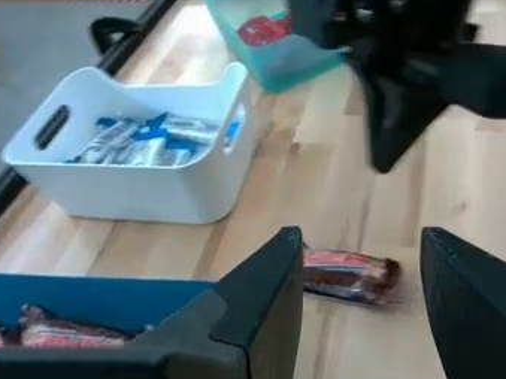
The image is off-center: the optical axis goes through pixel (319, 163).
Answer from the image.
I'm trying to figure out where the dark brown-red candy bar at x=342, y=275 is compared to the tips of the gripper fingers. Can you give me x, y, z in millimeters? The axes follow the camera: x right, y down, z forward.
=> (7, 64, 249)
